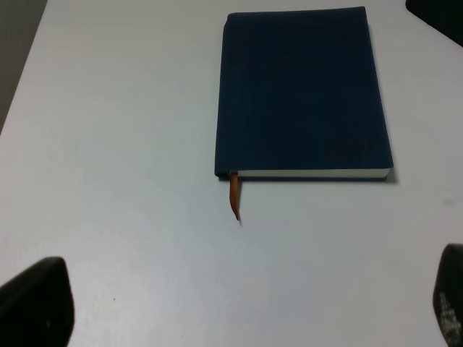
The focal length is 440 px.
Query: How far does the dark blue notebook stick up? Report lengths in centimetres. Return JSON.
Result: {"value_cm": 1.8}
